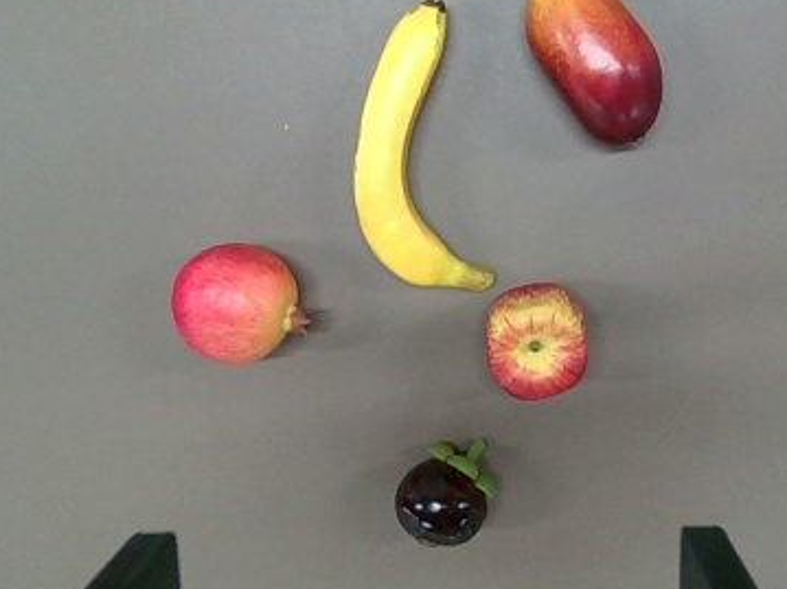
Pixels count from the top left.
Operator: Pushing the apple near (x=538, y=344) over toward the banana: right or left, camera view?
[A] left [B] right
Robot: [A] left
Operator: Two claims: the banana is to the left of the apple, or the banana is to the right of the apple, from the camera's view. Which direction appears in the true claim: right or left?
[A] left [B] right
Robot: [A] left
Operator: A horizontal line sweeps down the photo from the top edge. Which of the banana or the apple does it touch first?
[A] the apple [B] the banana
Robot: [B] the banana
